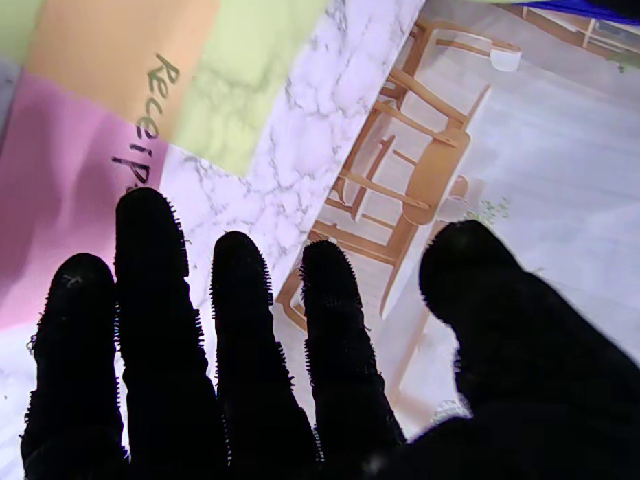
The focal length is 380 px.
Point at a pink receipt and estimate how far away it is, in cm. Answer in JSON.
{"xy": [77, 156], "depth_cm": 14.8}
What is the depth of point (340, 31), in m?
0.316
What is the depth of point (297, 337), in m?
0.546
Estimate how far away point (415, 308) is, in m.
0.543
